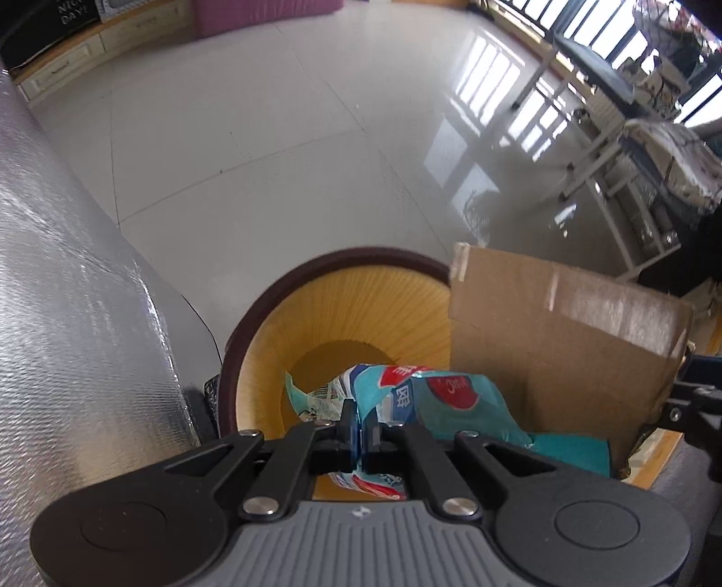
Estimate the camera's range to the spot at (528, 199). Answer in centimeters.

~99.7 cm

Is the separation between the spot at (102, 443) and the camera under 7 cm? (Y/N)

N

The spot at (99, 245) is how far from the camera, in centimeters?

~27.8 cm

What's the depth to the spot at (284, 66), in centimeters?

~97.1 cm

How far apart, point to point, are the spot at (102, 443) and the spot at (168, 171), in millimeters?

~906 mm

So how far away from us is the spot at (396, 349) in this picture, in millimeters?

~403 mm

